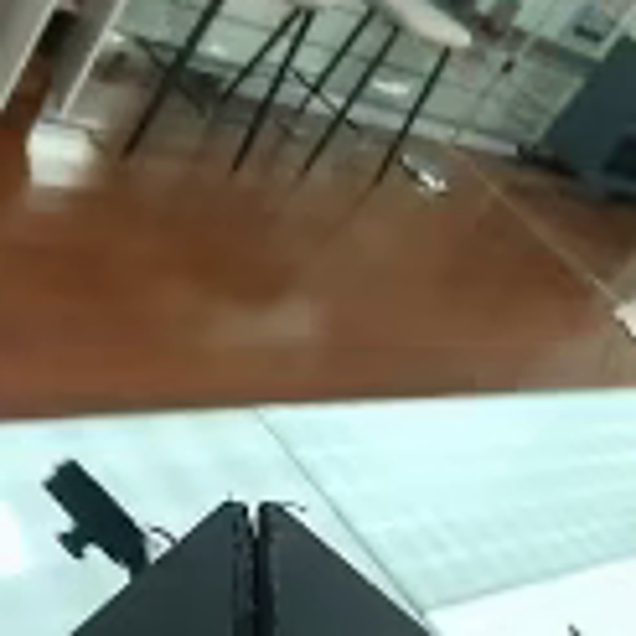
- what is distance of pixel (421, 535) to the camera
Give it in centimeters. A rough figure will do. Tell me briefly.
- Estimated at 118 centimeters.
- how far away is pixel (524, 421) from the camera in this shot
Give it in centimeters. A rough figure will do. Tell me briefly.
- 155 centimeters.
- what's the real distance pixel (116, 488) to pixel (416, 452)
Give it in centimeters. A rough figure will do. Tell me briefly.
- roughly 43 centimeters
